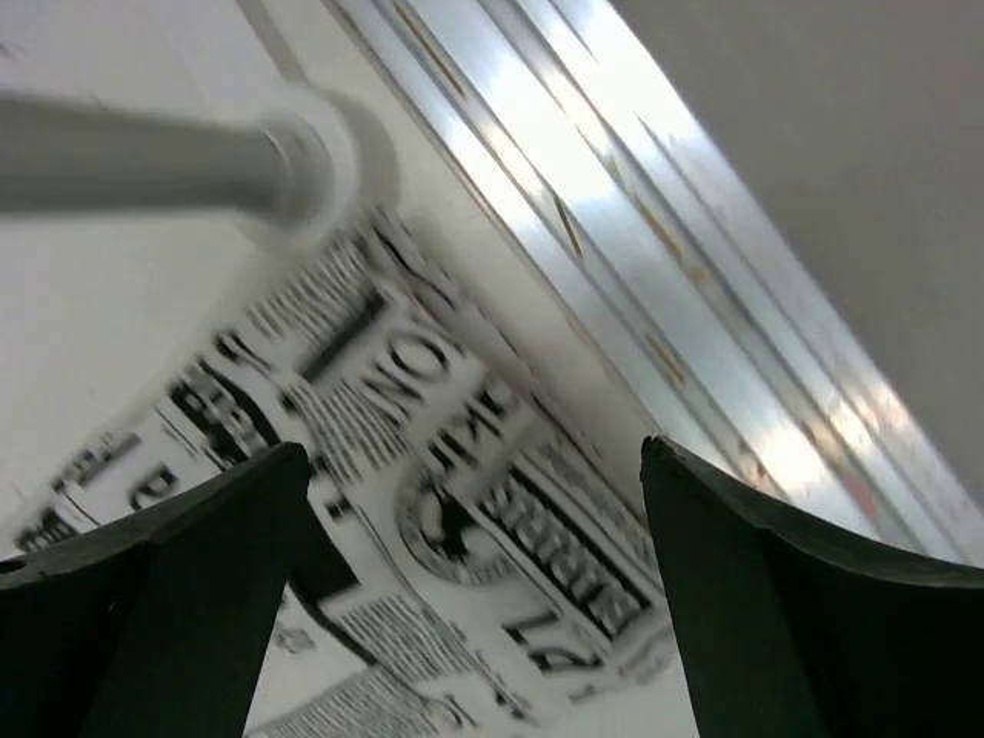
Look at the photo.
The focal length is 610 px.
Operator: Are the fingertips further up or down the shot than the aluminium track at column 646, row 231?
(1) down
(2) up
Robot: (1)
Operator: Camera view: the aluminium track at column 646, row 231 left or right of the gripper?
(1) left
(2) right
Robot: (2)
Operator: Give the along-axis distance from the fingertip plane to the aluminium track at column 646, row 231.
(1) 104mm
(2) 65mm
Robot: (1)
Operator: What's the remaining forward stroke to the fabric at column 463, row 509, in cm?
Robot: 1.2cm
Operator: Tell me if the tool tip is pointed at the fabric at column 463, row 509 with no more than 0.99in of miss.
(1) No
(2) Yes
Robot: (1)
